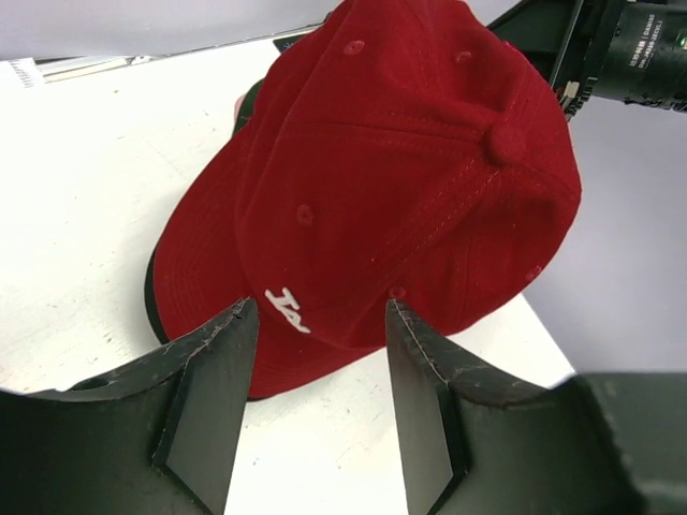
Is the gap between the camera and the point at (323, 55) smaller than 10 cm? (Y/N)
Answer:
N
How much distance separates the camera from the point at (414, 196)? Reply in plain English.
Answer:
About 15.7 cm from the camera.
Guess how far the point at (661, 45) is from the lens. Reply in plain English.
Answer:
Somewhere near 24.7 cm.
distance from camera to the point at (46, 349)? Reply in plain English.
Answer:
Around 29.2 cm.
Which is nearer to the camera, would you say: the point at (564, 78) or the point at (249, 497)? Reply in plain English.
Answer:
The nearer one is the point at (564, 78).
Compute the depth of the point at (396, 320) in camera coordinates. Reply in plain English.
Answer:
The depth is 12.1 cm.
